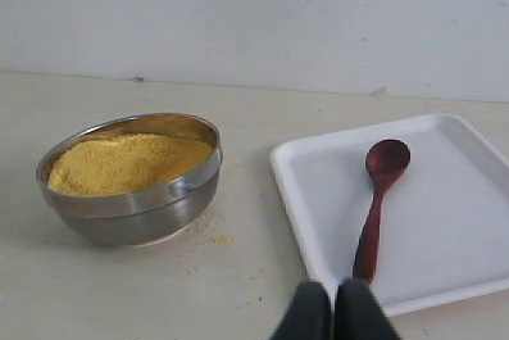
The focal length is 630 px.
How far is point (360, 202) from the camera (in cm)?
52.7
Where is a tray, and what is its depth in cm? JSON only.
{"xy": [471, 229], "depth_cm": 48.2}
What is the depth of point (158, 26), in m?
0.763
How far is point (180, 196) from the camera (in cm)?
46.5
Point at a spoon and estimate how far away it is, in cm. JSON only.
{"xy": [387, 157], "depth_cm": 56.2}
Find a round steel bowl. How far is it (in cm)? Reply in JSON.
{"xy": [142, 216], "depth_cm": 45.6}
